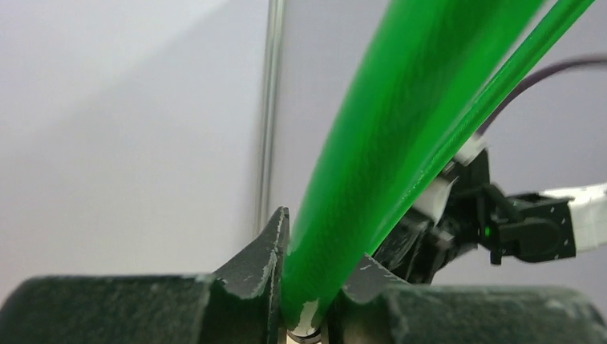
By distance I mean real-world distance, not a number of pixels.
What's the length of the vector from the spot at column 99, row 58 to the spot at column 483, row 227? 64 cm
What's the length of the vector from the spot at column 576, row 181 to the spot at column 556, row 271? 18 cm
What's the length of the vector from the spot at column 366, row 122 to the spot at column 530, row 249? 34 cm
Okay, the spot at column 556, row 271 versus the spot at column 530, row 249: which one's closer to the camera? The spot at column 530, row 249
What's the range from the camera to the spot at column 366, row 122? 6 cm
From the camera's point of view, is the spot at column 483, row 227 more than 20 cm away? (yes/no) Yes
Please identify which of the spot at column 576, row 181 and the spot at column 455, row 196 is nearest the camera. The spot at column 455, row 196
What is the depth value of the spot at column 99, row 58? 59 cm
